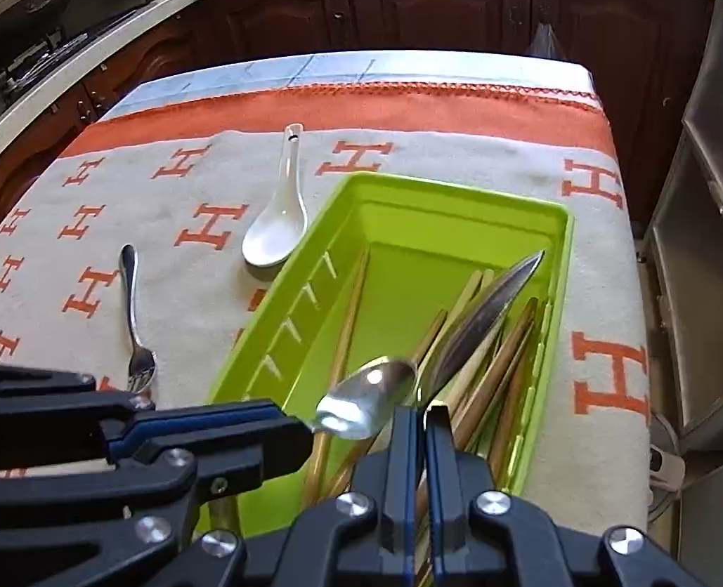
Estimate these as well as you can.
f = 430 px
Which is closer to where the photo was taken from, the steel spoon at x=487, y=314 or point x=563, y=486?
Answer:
The steel spoon at x=487, y=314.
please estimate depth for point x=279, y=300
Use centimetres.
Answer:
Roughly 18.4 centimeters.
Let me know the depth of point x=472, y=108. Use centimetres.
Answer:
Roughly 33.6 centimeters.
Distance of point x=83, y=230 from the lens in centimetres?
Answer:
Roughly 33.5 centimeters.
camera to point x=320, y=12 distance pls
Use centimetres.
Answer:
Roughly 77.2 centimeters.
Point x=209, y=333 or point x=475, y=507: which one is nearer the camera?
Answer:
Point x=475, y=507.
